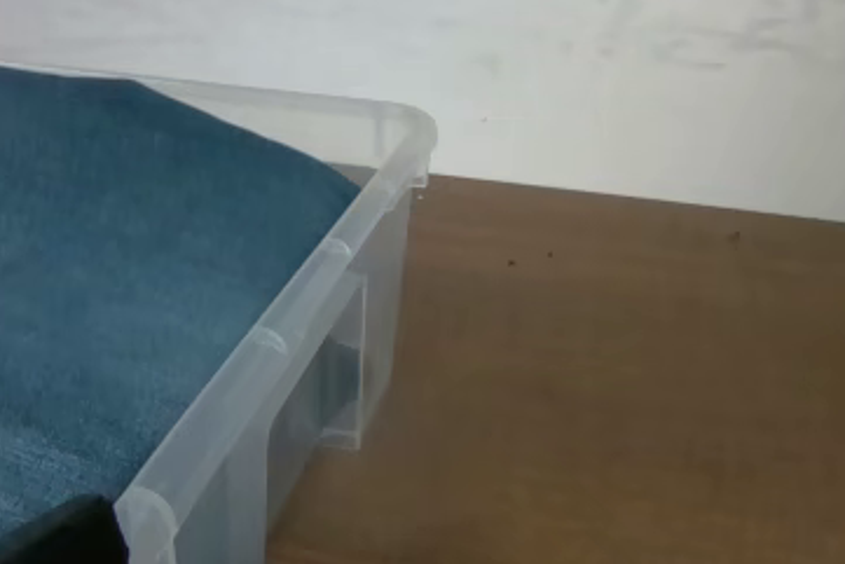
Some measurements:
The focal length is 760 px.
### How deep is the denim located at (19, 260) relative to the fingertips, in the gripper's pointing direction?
17.0 cm

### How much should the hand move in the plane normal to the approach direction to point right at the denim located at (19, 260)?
left 16.6 cm, down 4.1 cm

